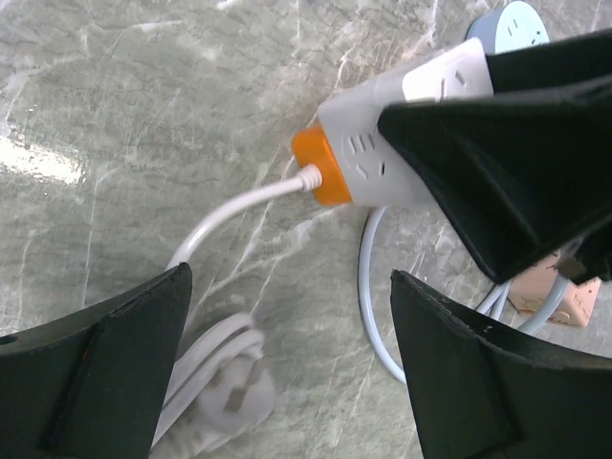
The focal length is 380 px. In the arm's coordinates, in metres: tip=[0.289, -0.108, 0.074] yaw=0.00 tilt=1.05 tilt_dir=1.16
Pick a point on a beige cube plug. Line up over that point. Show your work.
Beige cube plug: pixel (530, 289)
Where the gripper would land: (226, 267)
Gap right in the picture ≈ 0.279 m
Gap up in the picture ≈ -0.024 m
Picture right, in the arm's axes = (cos(yaw), sin(yaw)) = (cos(0.00), sin(0.00)) = (1.000, 0.000)
Picture up, in the arm's axes = (-sin(yaw), cos(yaw)) = (0.000, 1.000)
Move = gap right × picture right + gap up × picture up = 0.279 × (1.000, 0.000) + (-0.024) × (0.000, 1.000) = (0.279, -0.024) m
Goal = tip + move = (0.289, -0.108) + (0.279, -0.024) = (0.568, -0.132) m
Distance to move = √(0.279² + (-0.024)²) = 0.280 m
Lined up before moving (within 0.02 m)? 0.280 ≥ 0.02, so no
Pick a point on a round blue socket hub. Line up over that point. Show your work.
Round blue socket hub: pixel (513, 28)
Where the gripper would land: (226, 267)
Gap right in the picture ≈ 0.228 m
Gap up in the picture ≈ 0.193 m
Picture right, in the arm's axes = (cos(yaw), sin(yaw)) = (cos(0.00), sin(0.00)) = (1.000, 0.000)
Picture up, in the arm's axes = (-sin(yaw), cos(yaw)) = (0.000, 1.000)
Move = gap right × picture right + gap up × picture up = 0.228 × (1.000, 0.000) + 0.193 × (0.000, 1.000) = (0.228, 0.193) m
Goal = tip + move = (0.289, -0.108) + (0.228, 0.193) = (0.517, 0.085) m
Distance to move = √(0.228² + 0.193²) = 0.299 m
Lined up before moving (within 0.02 m)? 0.299 ≥ 0.02, so no
